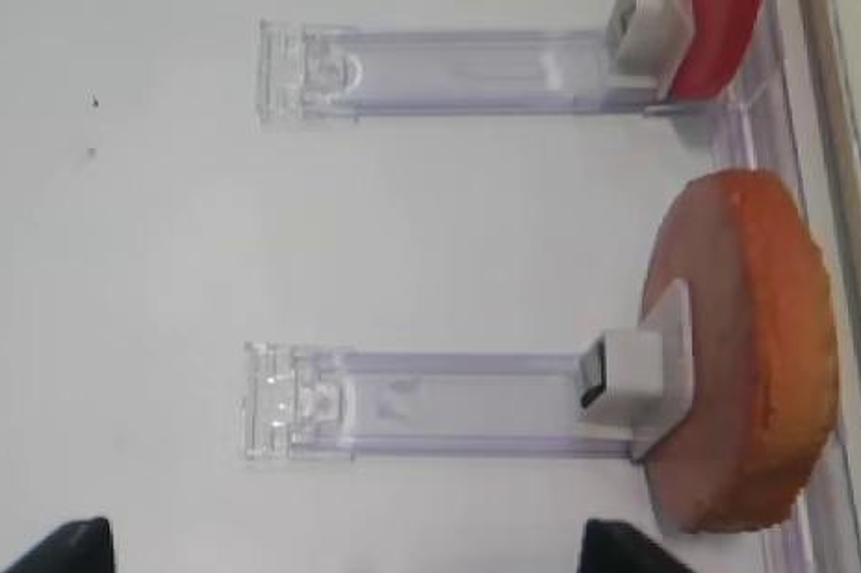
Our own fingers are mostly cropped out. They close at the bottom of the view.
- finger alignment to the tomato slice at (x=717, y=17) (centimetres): right by 11.4, up by 6.1
